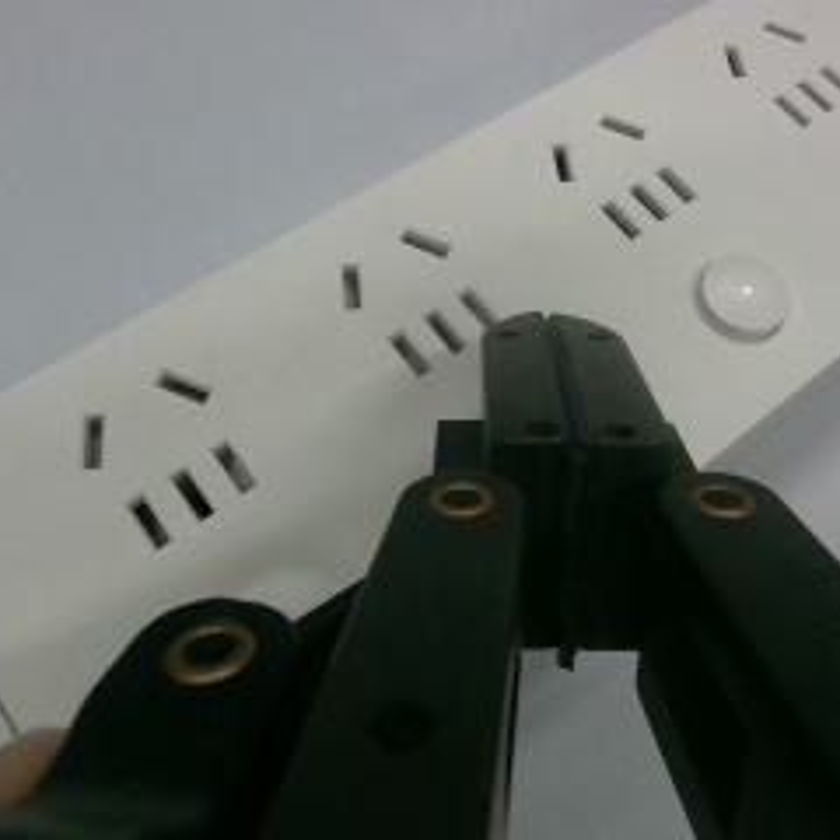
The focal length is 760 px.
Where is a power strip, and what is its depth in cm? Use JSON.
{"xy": [278, 372], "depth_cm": 11.2}
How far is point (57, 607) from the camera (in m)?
0.095
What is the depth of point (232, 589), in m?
0.098
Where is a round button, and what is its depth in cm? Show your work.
Location: (743, 295)
Opposite edges: (698, 299), (789, 299)
Size in pixels = 789 - 698 = 91 px
Actual size ~ 1.6 cm
Depth = focal length * actual size / size in pixels = 760 * 1.6 / 91 = 13.4 cm
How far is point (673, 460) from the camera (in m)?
0.082
